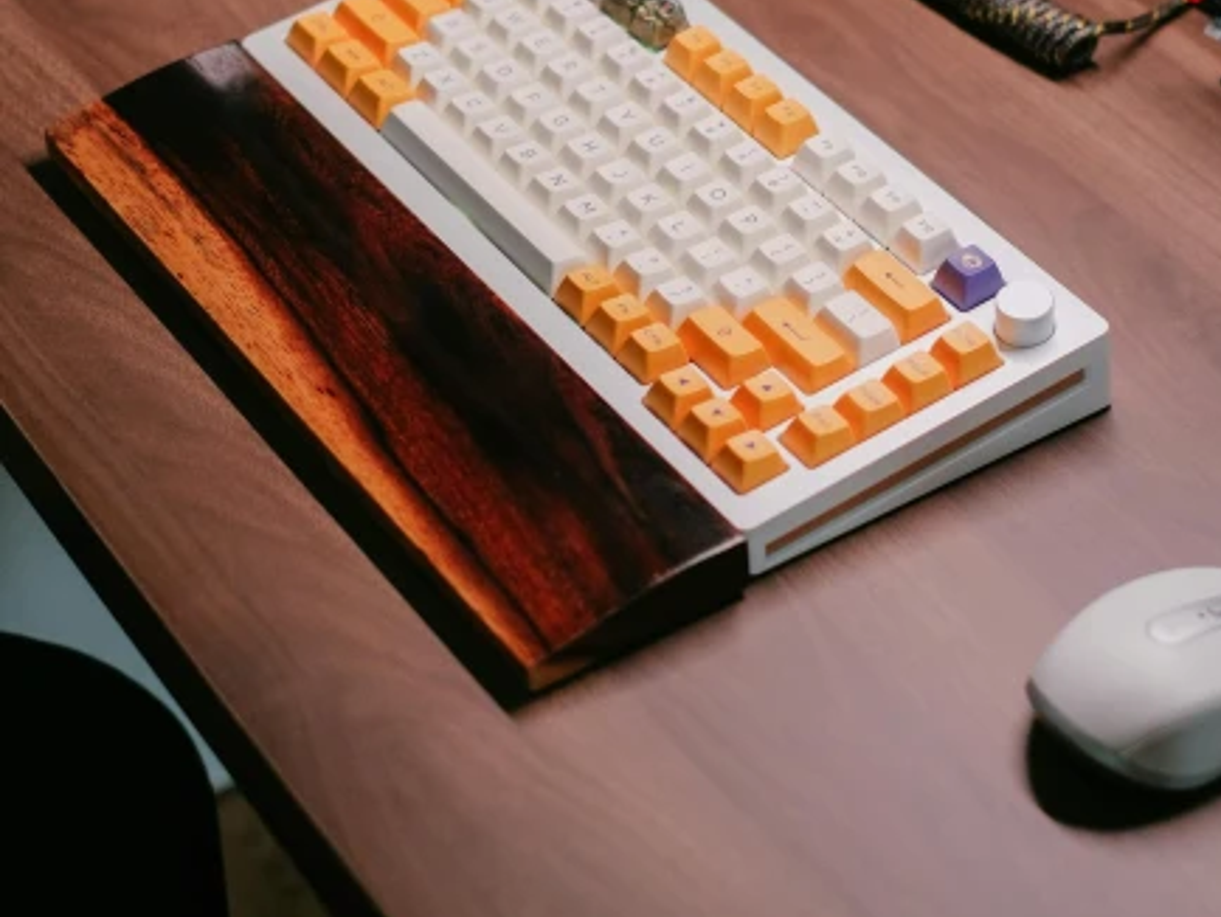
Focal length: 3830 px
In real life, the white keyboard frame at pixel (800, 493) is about 1.0 feet long.
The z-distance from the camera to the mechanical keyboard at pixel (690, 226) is 4.5 feet.
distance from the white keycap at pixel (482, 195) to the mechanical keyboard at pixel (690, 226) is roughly 0.3 feet
